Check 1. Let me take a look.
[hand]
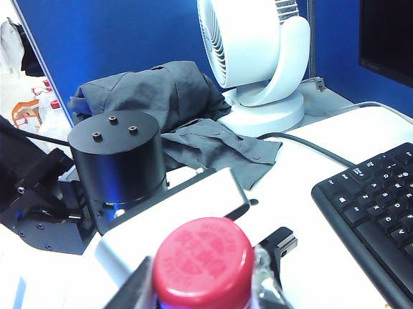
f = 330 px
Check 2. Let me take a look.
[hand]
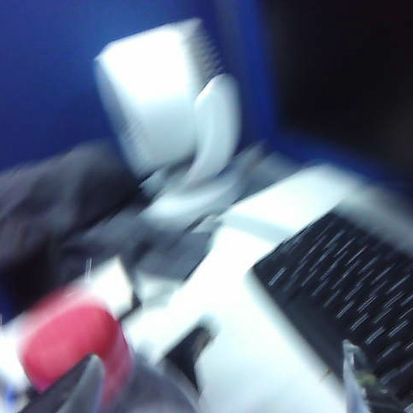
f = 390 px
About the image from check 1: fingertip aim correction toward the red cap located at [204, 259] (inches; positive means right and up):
(+0.0, +0.2)
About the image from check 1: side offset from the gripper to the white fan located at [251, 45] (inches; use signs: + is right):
+1.1
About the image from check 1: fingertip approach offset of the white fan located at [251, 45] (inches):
17.5
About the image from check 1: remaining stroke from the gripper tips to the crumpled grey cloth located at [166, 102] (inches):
15.9
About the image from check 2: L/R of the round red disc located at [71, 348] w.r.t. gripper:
left
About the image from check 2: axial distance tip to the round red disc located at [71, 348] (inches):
0.8
